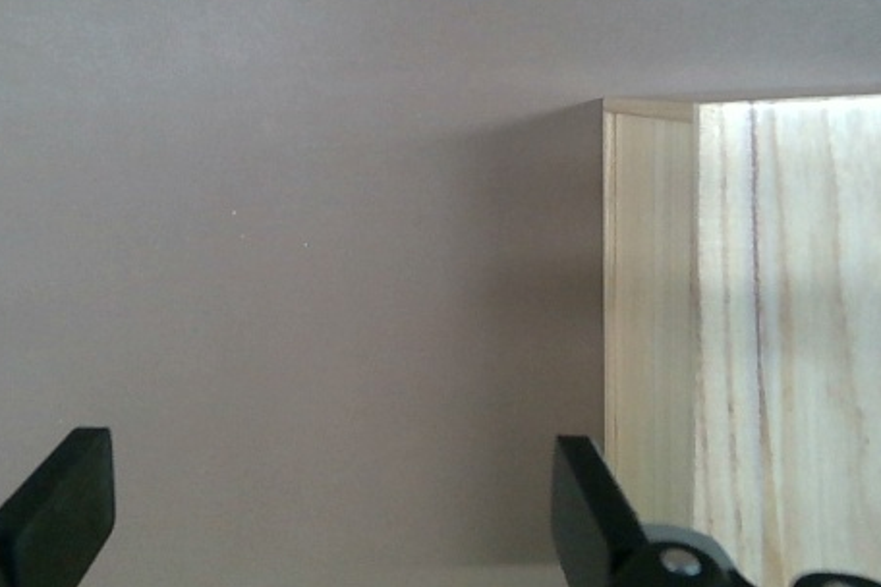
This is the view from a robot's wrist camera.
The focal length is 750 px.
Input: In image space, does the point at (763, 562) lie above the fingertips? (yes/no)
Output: No.
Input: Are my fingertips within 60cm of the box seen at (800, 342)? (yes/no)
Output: Yes.
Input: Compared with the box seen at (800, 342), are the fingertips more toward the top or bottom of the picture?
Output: Bottom.
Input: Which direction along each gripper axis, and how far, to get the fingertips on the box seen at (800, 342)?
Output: Right 24.2cm, then down 4.1cm, then forward 24.4cm.
